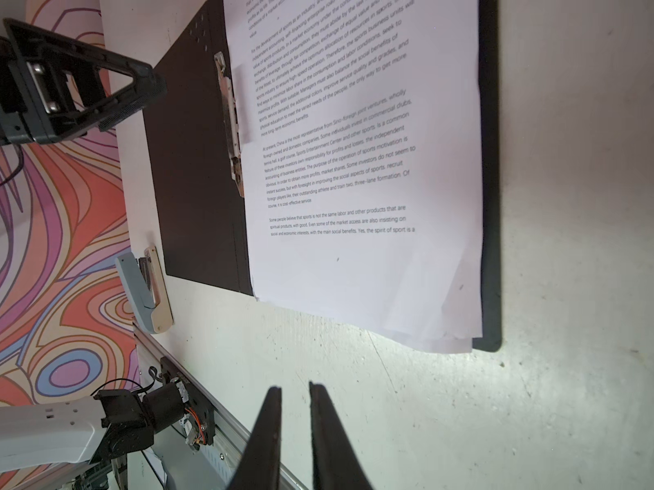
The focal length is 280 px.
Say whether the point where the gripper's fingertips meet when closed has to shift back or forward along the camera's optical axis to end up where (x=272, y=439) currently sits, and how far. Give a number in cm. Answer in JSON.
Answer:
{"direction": "back", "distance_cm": 2.6}

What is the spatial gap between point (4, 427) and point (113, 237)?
0.426 metres

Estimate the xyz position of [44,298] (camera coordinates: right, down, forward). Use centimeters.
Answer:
(-61.0, 10.8, 51.9)

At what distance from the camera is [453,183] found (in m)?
0.170

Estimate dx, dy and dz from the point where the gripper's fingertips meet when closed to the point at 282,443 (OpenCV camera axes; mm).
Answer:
(-40, 166, 221)

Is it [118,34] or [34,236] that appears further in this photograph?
[34,236]

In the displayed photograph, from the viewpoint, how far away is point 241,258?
31.4 cm

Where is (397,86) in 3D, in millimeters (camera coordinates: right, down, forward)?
(43, -94, 179)

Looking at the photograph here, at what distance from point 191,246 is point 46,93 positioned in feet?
0.810

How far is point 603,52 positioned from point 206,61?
33.0 cm

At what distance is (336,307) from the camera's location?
234 millimetres

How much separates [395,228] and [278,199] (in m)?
0.118

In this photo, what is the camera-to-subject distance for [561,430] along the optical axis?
0.158 metres

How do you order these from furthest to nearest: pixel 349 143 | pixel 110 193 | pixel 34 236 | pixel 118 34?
pixel 110 193 → pixel 34 236 → pixel 118 34 → pixel 349 143

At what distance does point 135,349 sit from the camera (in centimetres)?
67.1

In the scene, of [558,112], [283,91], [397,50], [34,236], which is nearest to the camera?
[558,112]

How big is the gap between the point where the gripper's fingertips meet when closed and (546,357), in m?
0.140

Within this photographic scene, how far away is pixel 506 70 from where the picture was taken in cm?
14.9

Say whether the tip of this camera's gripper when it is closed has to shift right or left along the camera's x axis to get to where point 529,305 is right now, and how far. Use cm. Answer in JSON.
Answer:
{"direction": "right", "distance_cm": 11.8}

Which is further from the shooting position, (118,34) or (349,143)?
(118,34)

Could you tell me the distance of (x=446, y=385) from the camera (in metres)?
0.192

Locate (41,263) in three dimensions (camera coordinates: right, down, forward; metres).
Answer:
(-0.608, 0.037, 0.511)

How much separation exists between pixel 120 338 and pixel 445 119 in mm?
814

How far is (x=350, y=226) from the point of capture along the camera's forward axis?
0.215m

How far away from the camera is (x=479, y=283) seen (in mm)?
168

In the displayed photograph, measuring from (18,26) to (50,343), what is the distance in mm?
664
